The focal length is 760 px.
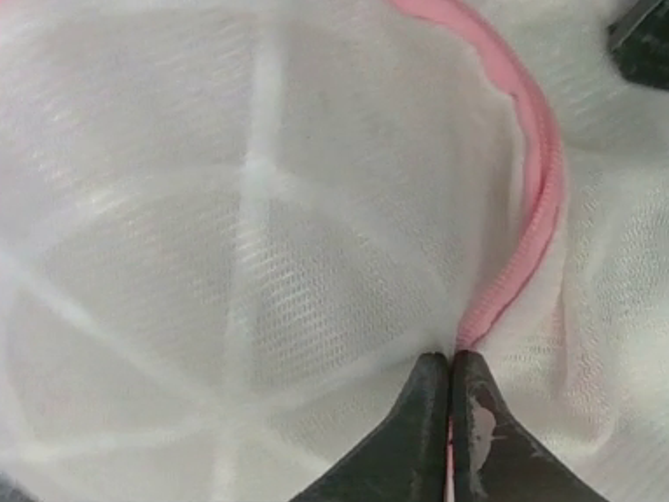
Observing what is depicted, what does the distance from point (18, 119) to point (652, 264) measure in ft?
0.41

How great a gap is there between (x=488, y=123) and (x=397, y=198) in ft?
0.07

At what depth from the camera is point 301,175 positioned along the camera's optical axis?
0.446ft

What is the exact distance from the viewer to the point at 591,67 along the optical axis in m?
0.15

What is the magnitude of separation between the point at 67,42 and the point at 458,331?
8.3 cm

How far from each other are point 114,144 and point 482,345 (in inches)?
2.95

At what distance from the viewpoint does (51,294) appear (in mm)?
146

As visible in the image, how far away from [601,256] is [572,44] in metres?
0.04

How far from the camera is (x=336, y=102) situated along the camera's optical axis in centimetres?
13.4

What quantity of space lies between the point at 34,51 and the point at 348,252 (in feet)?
0.20

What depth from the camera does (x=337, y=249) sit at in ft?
0.45

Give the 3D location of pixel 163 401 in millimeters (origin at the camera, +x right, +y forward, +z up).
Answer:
(-31, 149, -29)

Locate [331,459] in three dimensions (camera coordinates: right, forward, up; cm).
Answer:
(0.0, 14.6, -4.0)

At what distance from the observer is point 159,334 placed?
0.476 feet

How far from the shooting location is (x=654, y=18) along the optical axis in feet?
0.42

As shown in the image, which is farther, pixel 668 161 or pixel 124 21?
pixel 668 161

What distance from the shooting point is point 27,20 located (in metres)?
0.14

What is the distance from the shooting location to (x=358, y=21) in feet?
0.44

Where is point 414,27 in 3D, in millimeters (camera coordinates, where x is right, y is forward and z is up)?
(15, 136, 40)
